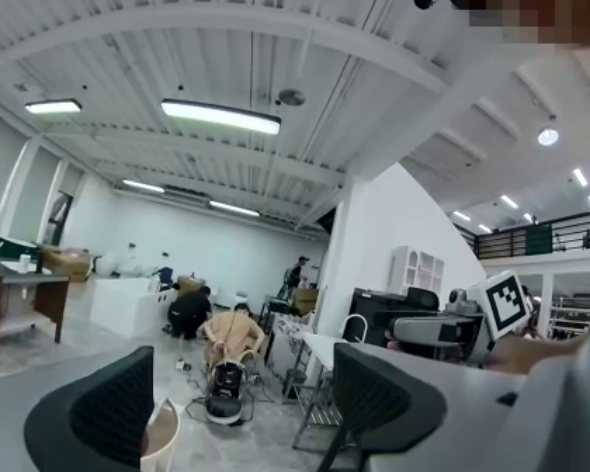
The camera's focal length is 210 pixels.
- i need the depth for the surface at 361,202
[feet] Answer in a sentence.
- The surface at 361,202 has a depth from the camera of 8.6 ft.
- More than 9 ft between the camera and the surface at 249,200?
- Yes
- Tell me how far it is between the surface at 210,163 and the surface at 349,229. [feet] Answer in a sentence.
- Between the surface at 210,163 and the surface at 349,229, the distance is 8.9 ft.
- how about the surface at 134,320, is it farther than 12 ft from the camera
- No
